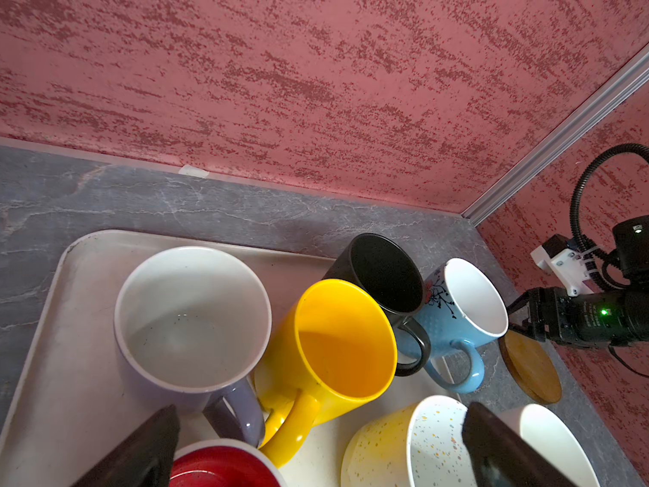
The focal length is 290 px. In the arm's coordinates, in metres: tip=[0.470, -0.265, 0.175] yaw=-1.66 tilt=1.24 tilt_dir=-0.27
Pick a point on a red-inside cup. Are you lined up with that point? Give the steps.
Red-inside cup: at (224, 481)
Where the gripper would land if it went straight down: (242, 466)
Gap right in the picture ≈ 0.003 m
Gap up in the picture ≈ -0.001 m
Picture right, in the arm's axes = (cos(yaw), sin(yaw)) = (cos(-1.66), sin(-1.66)) = (-0.089, -0.996)
Picture up, in the arm's axes = (-sin(yaw), cos(yaw)) = (0.996, -0.089)
Move = gap right × picture right + gap up × picture up = 0.003 × (-0.089, -0.996) + (-0.001) × (0.996, -0.089) = (-0.001, -0.003) m
Goal = tip + move = (0.470, -0.265) + (-0.001, -0.003) = (0.469, -0.268) m
Distance to move = √((-0.001)² + (-0.003)²) = 0.003 m
Lined up (within 0.02 m)? 0.003 < 0.02, so yes
